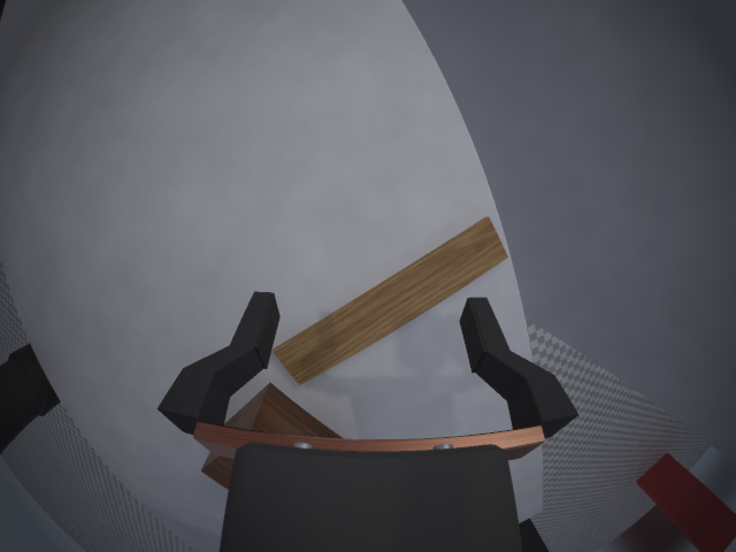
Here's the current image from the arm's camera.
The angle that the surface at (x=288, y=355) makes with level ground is 0°.
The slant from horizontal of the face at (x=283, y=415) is 90°.
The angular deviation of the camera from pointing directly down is 12°.
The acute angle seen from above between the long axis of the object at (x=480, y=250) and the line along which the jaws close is 33°.
